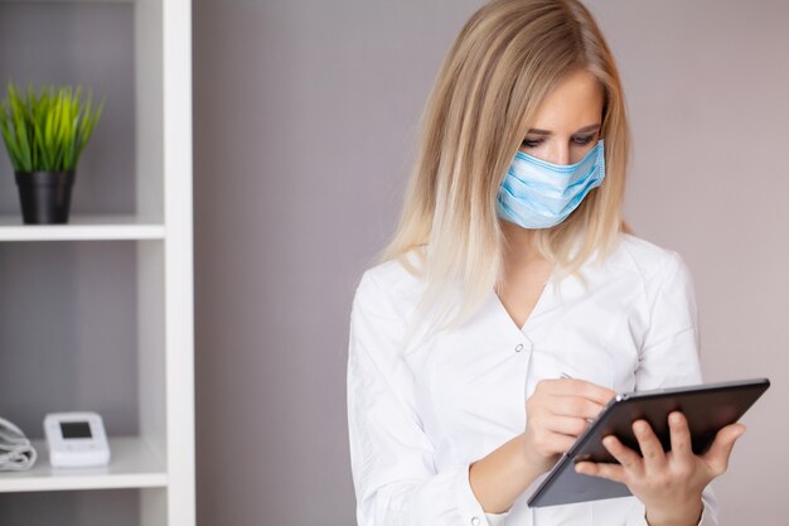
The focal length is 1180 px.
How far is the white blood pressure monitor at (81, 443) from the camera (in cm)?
241.4
